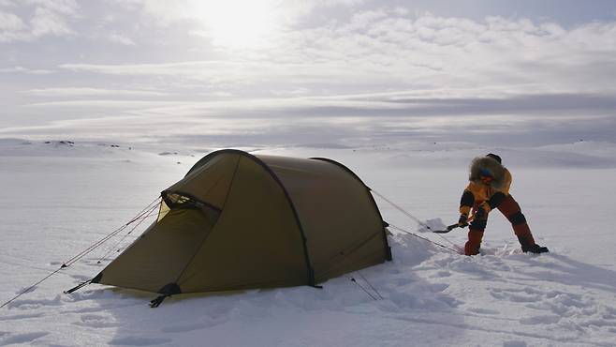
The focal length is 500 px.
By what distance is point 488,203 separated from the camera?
766cm

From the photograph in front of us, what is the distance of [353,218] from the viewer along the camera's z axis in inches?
284

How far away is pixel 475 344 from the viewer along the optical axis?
169 inches

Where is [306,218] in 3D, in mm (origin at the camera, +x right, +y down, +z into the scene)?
(-18, 584, 6387)

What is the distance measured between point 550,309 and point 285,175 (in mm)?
3474

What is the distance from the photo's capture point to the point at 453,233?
981 centimetres

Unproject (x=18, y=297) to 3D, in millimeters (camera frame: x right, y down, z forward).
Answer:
(-3316, 1419, 5680)

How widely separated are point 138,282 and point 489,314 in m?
3.89

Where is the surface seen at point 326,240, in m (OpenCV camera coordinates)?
(0.24, 0.88, 6.50)

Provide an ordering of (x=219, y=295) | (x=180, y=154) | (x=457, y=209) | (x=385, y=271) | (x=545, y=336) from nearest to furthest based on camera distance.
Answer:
(x=545, y=336) → (x=219, y=295) → (x=385, y=271) → (x=457, y=209) → (x=180, y=154)

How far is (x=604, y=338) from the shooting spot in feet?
14.3

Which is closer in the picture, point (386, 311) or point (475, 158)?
point (386, 311)

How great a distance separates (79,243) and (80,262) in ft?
4.90

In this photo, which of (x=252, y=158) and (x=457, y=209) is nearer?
(x=252, y=158)

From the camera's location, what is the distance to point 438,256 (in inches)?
290

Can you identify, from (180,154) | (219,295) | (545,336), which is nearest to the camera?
(545,336)

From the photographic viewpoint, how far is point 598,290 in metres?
5.70

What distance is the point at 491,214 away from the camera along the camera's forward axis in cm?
1238

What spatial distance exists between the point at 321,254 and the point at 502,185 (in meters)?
3.24

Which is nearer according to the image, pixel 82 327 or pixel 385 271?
pixel 82 327

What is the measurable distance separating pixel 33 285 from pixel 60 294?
0.66 metres

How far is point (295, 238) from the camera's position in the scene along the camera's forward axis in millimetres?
6160

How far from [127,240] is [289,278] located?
4321mm
